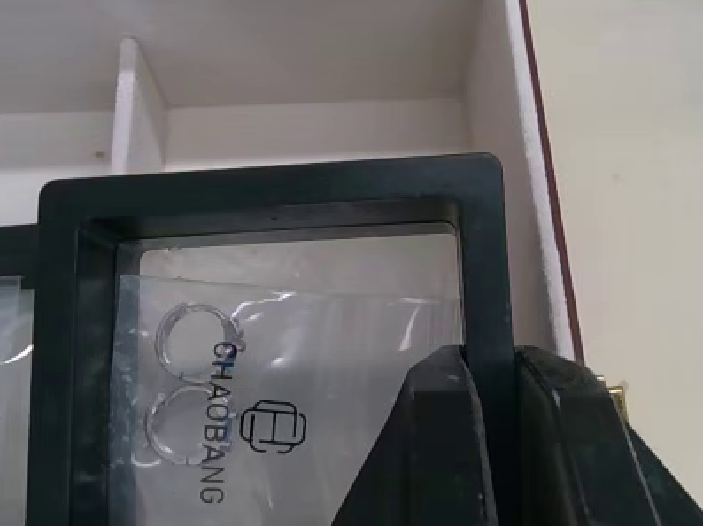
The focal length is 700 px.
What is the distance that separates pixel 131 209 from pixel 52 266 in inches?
0.54

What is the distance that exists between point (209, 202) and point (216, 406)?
0.097ft

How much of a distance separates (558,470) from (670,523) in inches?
0.45

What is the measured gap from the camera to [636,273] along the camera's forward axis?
0.545ft

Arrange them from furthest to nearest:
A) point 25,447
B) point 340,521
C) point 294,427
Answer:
point 25,447, point 294,427, point 340,521

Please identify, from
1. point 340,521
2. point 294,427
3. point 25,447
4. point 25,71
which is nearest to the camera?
point 340,521

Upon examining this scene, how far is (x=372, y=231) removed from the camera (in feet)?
0.352

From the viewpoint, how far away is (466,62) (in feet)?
0.535

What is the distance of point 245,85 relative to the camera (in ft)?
0.551

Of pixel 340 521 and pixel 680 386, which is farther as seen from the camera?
pixel 680 386

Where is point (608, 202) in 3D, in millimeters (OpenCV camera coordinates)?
(65, -15, 174)

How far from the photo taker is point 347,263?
108mm

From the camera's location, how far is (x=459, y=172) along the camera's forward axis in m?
0.098

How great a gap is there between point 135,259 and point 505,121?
0.071 metres

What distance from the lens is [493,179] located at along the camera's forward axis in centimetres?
9.7

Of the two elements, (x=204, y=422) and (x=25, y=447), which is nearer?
(x=204, y=422)

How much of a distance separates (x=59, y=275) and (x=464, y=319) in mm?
58

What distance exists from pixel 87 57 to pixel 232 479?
0.105 m

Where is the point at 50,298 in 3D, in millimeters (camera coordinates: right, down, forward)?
(-42, 5, 103)

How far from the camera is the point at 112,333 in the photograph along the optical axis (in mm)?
109

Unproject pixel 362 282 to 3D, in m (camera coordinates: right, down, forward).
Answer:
(0.002, 0.003, 0.106)

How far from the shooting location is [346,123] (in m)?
0.173

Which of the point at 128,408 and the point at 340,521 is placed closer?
the point at 340,521
